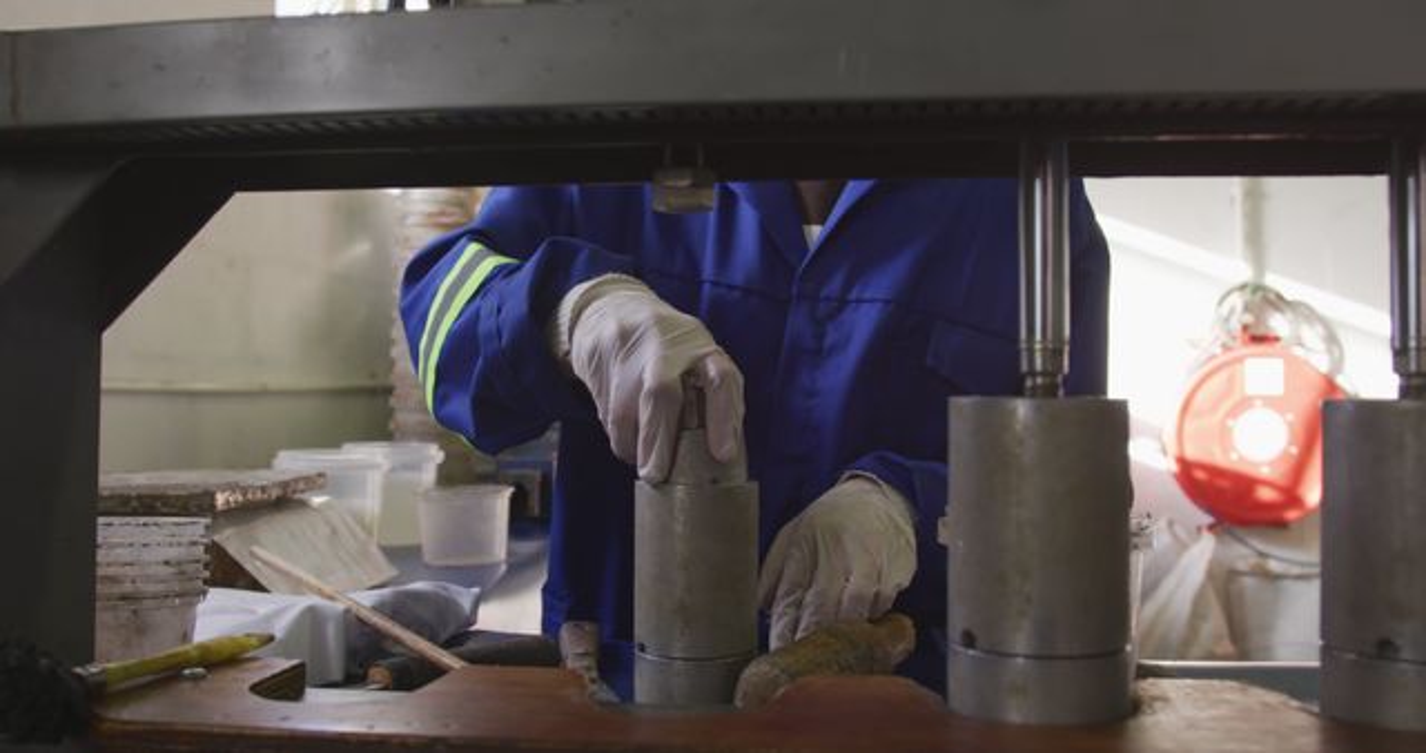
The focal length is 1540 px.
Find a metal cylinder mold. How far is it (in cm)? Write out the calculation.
Location: (1039, 560)
Edge pixels: (1037, 399), (1043, 722)
Span in the image = √((1043 - 1037)² + (722 - 399)²) = 323 px
Real span ≈ 17.6 cm
Depth = focal length × real span / span in the image = 1540 × 17.6 / 323 = 83.9 cm
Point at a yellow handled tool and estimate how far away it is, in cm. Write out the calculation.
Location: (170, 660)
Edge pixels: (81, 678), (270, 638)
Span in the image = √((270 - 81)² + (678 - 638)²) = 193 px
Real span ≈ 12.1 cm
Depth = focal length × real span / span in the image = 1540 × 12.1 / 193 = 96.5 cm
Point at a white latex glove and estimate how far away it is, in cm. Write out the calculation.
Location: (647, 370)
Edge pixels: (575, 288), (725, 462)
Span in the image = √((725 - 575)² + (462 - 288)²) = 230 px
Real span ≈ 16.7 cm
Depth = focal length × real span / span in the image = 1540 × 16.7 / 230 = 111.8 cm
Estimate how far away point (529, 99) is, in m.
0.843
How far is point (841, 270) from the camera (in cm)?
150.6
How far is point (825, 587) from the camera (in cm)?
120.0
